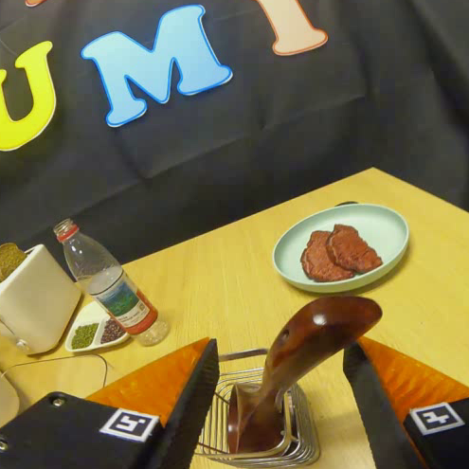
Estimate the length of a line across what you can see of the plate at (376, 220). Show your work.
Physical size ≈ 18.6 cm
Edge pixels: (276, 270), (408, 226)
Size in pixels = √((408 - 276)² + (270 - 226)²) = 139 px
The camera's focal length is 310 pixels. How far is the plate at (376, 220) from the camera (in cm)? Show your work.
Distance from the camera = focal length × physical size / size in pixels = 310 × 18.6 / 139 = 41.5 cm
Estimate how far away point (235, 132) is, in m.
0.69
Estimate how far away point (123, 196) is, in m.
0.69
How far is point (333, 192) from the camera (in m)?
0.62
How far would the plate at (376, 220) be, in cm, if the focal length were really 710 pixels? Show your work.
Distance from the camera = focal length × physical size / size in pixels = 710 × 18.6 / 139 = 95.0 cm
